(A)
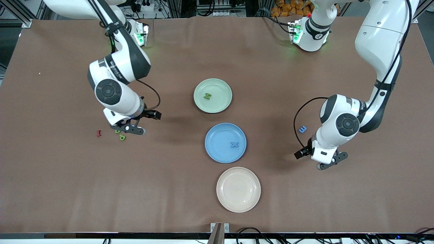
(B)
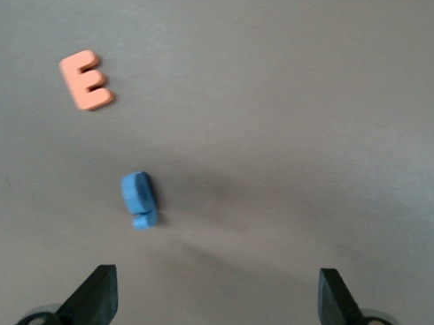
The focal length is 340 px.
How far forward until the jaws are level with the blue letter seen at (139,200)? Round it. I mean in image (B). The blue letter seen at (139,200): 4 cm.
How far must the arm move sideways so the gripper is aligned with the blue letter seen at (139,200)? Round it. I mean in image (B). Roughly 5 cm to the left.
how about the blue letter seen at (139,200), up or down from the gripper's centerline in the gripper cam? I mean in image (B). The answer is up.
